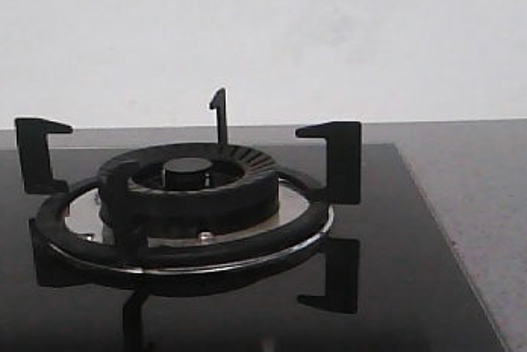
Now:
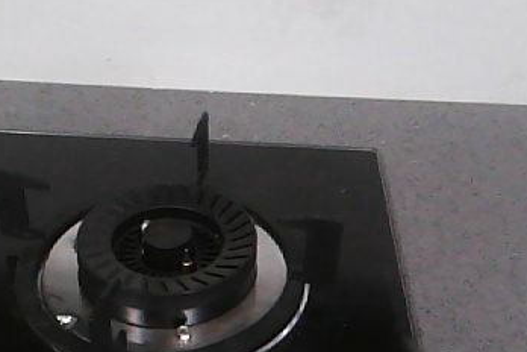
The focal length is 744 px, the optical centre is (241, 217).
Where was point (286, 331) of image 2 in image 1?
[313, 239]
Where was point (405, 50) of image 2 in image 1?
[414, 72]
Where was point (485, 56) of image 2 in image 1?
[492, 73]
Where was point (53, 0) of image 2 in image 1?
[82, 47]
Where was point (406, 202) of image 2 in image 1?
[429, 173]
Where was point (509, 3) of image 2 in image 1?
[508, 18]
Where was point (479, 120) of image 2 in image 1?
[495, 128]
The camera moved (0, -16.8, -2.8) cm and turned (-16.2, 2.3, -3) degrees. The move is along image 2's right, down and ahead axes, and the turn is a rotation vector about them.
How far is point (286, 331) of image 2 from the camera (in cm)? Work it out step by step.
Match in image 1: (313, 239)
Lens distortion: small
Without the rotation = (313, 239) rotated by (16.2, -2.3, 3) degrees = (289, 28)
Parallax in y = 28 − 331 = -303 px
Pixels from centre = 28 − 217 = -189 px
Depth = (focal length × move down − pixels from centre × move ahead) ÷ parallax = (744 × (-16.8) − (-189) × (-2.8)) ÷ (-303) = (-12499.2 − 529.2) ÷ (-303) = -13028.4 ÷ (-303) = 43.0 cm
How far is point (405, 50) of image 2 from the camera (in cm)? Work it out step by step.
Match in image 1: (414, 72)
Lens distortion: small
Without the rotation = (414, 72) rotated by (16.2, -2.3, 3) degrees = (412, -153)
Parallax in y = -153 − 50 = -203 px
Pixels from centre = -153 − 217 = -370 px
Depth = (focal length × move down − pixels from centre × move ahead) ÷ parallax = (744 × (-16.8) − (-370) × (-2.8)) ÷ (-203) = (-12499.2 − 1036) ÷ (-203) = -13535.2 ÷ (-203) = 66.7 cm
